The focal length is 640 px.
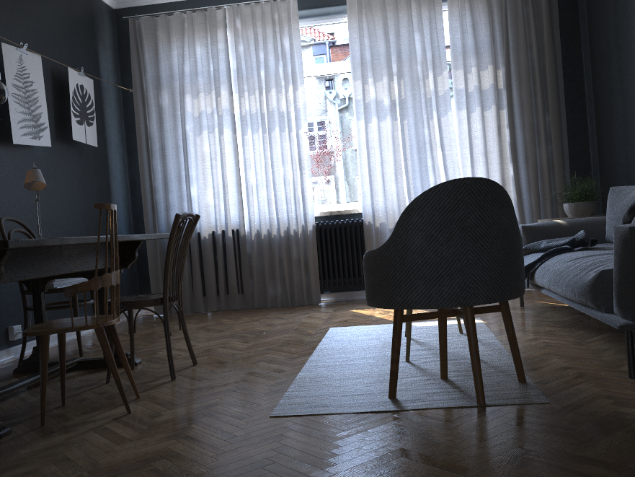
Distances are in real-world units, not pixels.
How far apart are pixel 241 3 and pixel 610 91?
3266 millimetres

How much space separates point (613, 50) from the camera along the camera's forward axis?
486cm

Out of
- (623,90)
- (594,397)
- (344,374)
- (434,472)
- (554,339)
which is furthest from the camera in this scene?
(623,90)

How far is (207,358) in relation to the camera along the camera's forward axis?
11.9 ft

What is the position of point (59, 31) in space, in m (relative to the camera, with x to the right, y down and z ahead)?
(-2.05, -1.65, 5.14)

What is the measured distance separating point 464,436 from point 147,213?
15.1 feet

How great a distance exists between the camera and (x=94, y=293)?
2885 mm

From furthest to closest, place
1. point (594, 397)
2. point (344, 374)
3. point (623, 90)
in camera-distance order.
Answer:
point (623, 90) > point (344, 374) > point (594, 397)

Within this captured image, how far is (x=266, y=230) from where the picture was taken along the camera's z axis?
584 cm

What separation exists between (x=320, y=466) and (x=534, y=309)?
2.96 metres

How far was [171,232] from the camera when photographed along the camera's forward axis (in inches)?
124

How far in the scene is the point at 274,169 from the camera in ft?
19.0

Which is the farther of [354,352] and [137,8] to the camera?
[137,8]

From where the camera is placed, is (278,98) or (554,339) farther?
(278,98)

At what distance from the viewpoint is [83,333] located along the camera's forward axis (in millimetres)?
5067

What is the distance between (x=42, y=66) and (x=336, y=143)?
99.8 inches

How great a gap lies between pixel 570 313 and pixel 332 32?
3521 millimetres

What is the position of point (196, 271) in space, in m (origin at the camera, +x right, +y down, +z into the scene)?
(-1.12, 0.31, 5.94)

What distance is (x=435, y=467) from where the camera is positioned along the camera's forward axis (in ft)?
5.68

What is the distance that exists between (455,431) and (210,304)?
416 cm

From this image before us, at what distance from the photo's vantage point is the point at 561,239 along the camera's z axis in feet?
13.1

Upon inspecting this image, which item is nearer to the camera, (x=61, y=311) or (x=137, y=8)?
(x=61, y=311)

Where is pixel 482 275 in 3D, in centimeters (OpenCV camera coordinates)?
(59, 13, 227)
